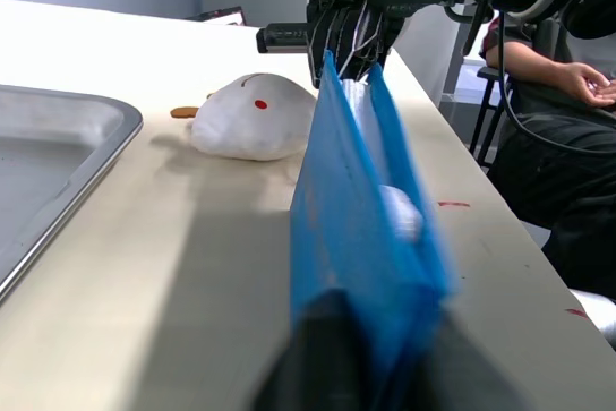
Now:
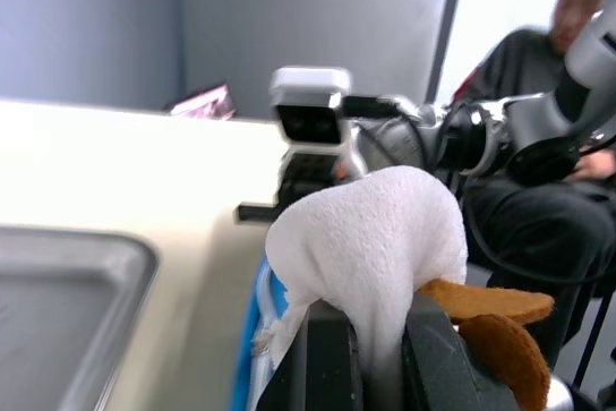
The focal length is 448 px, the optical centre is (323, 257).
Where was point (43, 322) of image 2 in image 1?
out of view
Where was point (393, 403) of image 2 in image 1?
on the gripper
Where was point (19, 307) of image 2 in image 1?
out of view
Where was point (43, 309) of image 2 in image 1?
out of view
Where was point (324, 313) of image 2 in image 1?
on the gripper
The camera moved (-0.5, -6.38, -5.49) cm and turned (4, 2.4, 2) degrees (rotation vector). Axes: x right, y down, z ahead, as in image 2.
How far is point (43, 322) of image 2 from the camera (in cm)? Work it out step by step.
Same point in image 1: out of view, so can't triangulate
Estimated depth ≈ 28.6 cm
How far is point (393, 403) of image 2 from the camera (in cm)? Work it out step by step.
Same point in image 1: it moves with the camera, so can't triangulate
Estimated depth ≈ 6.8 cm
